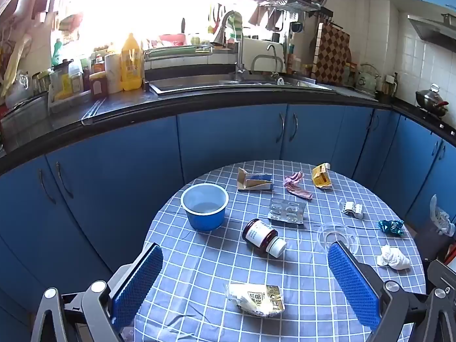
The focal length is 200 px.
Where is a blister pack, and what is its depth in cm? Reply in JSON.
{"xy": [286, 211], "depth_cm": 40.6}
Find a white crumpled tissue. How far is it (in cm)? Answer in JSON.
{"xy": [393, 258], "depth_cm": 29.1}
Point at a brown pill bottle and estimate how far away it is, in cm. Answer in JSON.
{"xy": [263, 236], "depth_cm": 31.0}
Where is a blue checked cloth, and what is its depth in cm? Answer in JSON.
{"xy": [213, 339], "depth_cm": 21.1}
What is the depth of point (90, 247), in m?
0.51
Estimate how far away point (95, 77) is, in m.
0.53
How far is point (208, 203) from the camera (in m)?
0.40
